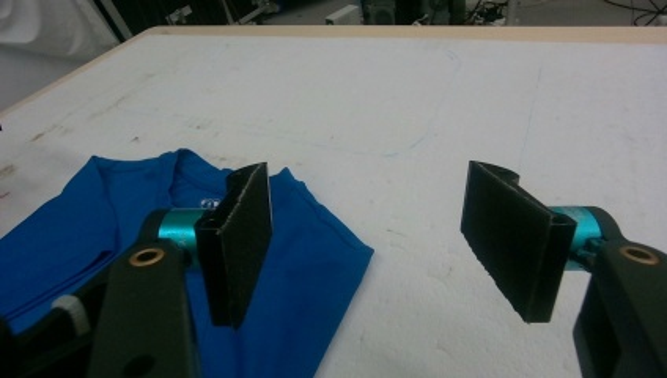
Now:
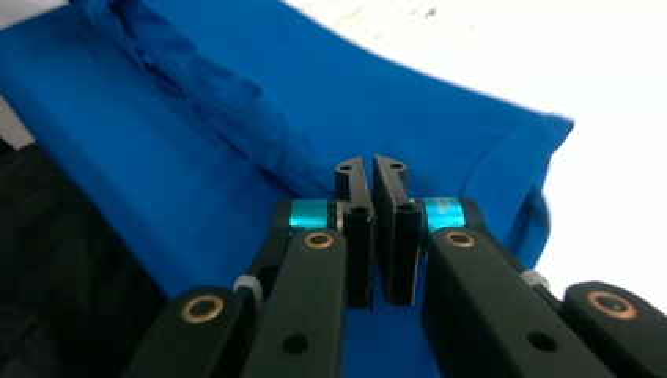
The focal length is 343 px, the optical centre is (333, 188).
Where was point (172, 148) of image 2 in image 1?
out of view
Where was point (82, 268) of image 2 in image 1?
out of view
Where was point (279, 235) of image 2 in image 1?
on the gripper
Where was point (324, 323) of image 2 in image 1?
on the gripper
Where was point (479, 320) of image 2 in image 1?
on the gripper
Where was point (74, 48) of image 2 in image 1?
out of view
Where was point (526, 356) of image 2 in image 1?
on the gripper
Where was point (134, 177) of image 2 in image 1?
out of view
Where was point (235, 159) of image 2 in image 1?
out of view
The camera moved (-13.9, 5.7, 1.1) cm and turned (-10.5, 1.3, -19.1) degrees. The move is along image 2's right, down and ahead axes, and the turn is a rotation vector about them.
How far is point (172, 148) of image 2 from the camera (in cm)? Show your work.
Match in image 1: out of view, so can't triangulate
Estimated depth ≈ 17.1 cm
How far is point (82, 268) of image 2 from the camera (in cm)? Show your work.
Match in image 1: out of view, so can't triangulate
Estimated depth ≈ 30.0 cm
